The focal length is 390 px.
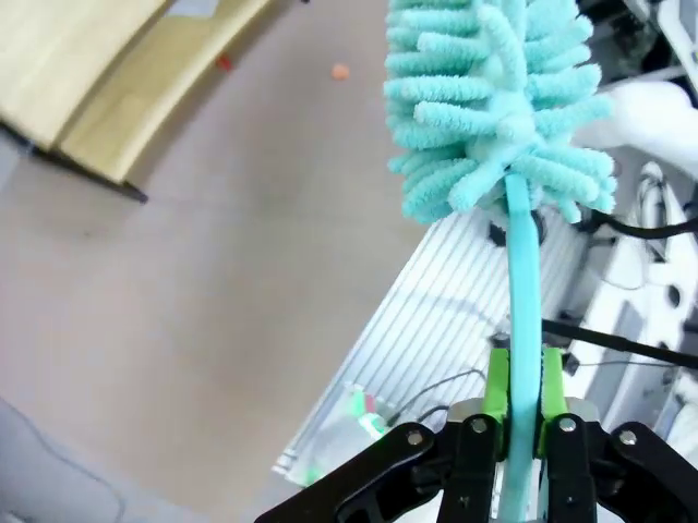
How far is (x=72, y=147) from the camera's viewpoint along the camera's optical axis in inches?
14.65

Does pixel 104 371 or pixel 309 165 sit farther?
pixel 309 165

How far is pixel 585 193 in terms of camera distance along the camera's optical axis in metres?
0.112

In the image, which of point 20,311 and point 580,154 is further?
point 20,311

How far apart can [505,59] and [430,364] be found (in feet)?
2.251

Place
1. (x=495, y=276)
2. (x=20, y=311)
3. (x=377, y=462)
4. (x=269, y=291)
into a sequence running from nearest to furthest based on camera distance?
(x=377, y=462) < (x=20, y=311) < (x=269, y=291) < (x=495, y=276)

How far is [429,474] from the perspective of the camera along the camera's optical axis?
97 millimetres

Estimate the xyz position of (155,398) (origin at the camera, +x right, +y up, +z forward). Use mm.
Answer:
(-270, -156, 465)

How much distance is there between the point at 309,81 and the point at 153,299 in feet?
1.361

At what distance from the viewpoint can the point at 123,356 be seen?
0.440 m

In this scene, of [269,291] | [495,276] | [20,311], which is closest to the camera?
[20,311]

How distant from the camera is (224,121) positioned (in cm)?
50.8

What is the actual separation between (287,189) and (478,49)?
0.487 m

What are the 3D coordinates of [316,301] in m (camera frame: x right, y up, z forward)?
(-0.061, -0.030, 0.596)

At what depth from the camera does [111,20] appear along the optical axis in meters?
0.275

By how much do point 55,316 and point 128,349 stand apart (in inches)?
4.23

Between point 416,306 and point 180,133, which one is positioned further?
point 416,306

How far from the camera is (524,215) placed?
11.9 centimetres

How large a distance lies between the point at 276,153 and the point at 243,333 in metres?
0.270

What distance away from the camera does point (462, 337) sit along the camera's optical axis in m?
0.786

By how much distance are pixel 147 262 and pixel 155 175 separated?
0.113 metres

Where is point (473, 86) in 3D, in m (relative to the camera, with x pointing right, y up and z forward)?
(0.038, 0.063, 0.113)

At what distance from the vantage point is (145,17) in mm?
298
